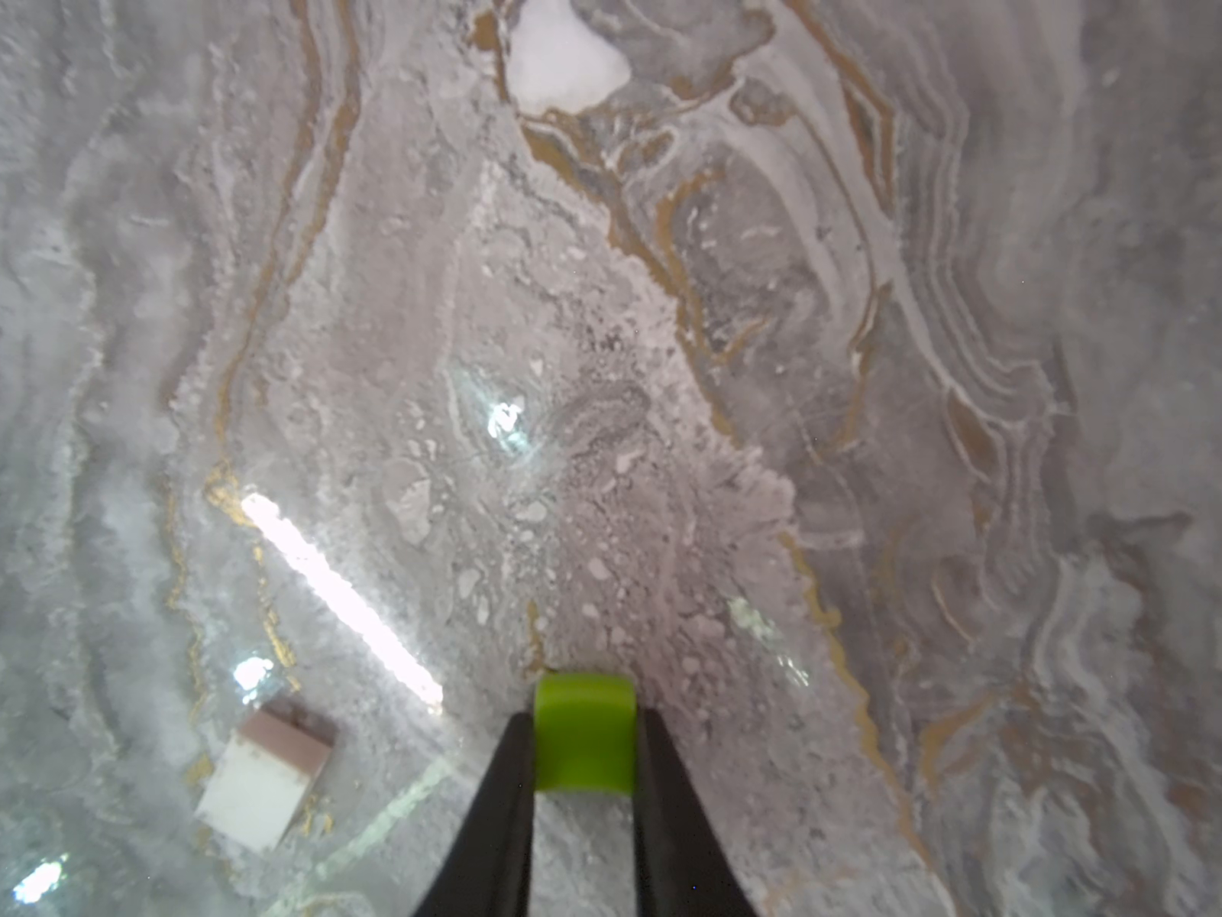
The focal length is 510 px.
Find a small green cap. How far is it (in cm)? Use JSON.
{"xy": [586, 704], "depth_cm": 9.0}
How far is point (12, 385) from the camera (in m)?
0.090
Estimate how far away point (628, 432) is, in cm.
9.0
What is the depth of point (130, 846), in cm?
10.1
